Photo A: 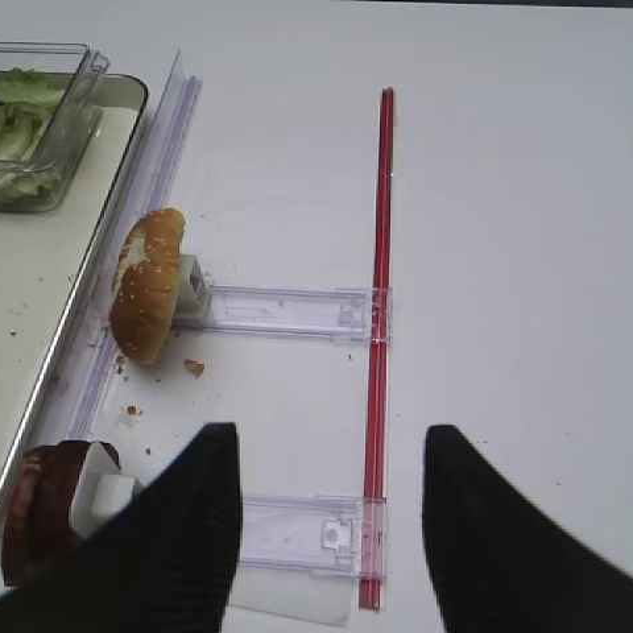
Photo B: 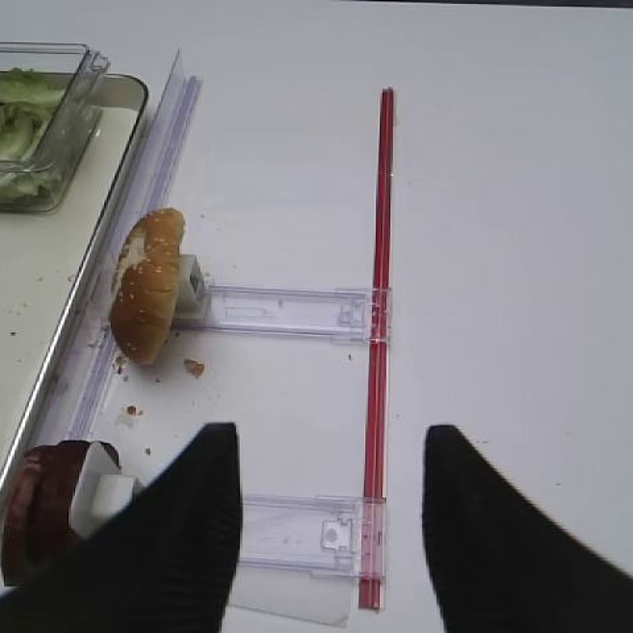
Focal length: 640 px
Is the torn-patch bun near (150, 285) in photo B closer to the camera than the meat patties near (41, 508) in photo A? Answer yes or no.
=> no
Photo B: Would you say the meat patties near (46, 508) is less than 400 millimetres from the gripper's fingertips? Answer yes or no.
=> yes
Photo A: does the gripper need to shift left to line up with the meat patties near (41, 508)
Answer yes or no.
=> yes
